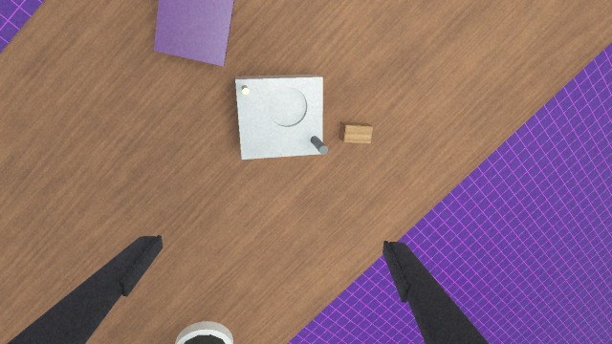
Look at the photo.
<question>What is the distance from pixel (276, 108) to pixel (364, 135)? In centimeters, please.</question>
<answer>12.6</answer>
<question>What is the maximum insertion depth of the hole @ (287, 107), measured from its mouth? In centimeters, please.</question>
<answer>0.9</answer>
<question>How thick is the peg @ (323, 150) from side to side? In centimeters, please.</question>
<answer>1.0</answer>
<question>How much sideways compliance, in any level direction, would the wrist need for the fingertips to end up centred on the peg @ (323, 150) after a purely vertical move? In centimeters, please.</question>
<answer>9.0</answer>
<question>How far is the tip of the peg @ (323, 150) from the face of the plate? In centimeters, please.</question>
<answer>4.7</answer>
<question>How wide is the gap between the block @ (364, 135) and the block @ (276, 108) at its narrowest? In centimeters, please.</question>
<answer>3.4</answer>
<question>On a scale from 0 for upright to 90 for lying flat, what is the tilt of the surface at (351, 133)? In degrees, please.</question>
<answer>89</answer>
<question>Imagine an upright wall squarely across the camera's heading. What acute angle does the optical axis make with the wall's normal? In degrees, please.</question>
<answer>67</answer>
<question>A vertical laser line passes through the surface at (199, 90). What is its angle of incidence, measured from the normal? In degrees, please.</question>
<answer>0</answer>
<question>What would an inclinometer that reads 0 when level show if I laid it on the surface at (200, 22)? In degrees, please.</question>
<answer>0</answer>
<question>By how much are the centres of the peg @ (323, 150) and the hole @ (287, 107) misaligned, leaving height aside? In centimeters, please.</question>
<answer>5.3</answer>
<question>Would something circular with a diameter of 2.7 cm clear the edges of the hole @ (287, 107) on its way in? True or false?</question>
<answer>True.</answer>
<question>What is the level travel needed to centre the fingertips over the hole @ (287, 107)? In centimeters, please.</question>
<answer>4.9</answer>
